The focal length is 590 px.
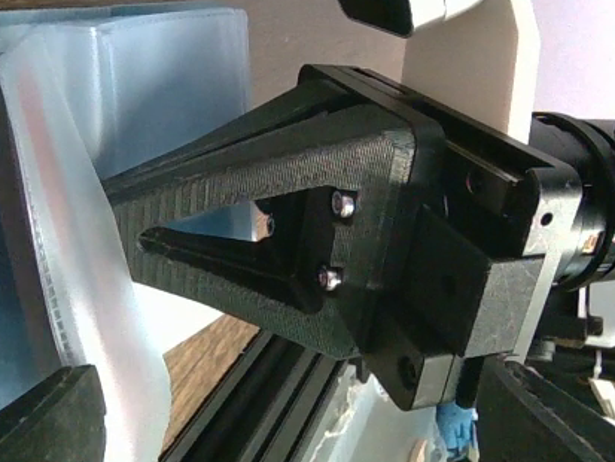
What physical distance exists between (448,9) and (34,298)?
4.64 inches

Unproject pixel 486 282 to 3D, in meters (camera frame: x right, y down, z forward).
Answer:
(0.038, 0.011, 0.125)

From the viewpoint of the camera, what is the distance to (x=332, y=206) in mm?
142

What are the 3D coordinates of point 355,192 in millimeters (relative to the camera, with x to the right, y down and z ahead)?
(11, -9, 139)

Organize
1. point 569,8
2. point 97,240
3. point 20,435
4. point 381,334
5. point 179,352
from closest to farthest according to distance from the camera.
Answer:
1. point 20,435
2. point 97,240
3. point 381,334
4. point 179,352
5. point 569,8

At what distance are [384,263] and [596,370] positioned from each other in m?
0.69

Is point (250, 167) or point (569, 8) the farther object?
point (569, 8)

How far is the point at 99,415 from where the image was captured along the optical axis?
96 millimetres

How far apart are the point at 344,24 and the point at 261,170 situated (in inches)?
9.28

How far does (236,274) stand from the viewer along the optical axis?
0.15 meters

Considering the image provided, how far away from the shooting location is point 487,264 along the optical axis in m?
0.12

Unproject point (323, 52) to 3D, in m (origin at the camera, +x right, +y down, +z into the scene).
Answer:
(0.009, -0.097, 0.311)

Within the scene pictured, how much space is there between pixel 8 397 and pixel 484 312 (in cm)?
10.7

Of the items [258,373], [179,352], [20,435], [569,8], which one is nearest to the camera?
[20,435]

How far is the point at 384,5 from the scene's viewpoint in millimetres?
139

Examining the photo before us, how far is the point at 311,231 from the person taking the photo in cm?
15.4

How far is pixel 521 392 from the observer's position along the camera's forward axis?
82 mm

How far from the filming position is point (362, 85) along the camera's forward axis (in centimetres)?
16.2

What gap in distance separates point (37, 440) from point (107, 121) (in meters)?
0.09

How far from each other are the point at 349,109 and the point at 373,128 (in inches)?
0.56

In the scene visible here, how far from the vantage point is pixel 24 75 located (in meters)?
0.12

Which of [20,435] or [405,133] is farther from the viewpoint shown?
[405,133]
